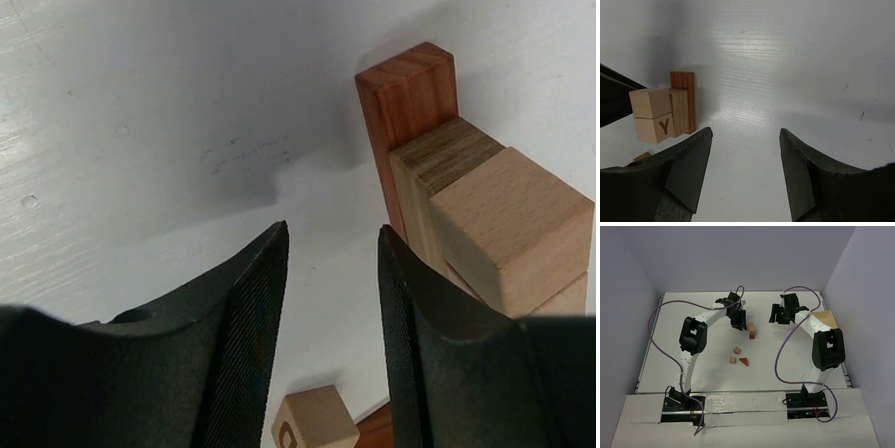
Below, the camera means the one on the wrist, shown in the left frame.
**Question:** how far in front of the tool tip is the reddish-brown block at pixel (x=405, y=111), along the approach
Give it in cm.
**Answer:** About 3 centimetres, forward only.

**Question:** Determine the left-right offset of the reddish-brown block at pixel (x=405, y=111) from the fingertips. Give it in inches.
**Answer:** Roughly 1 inch to the right.

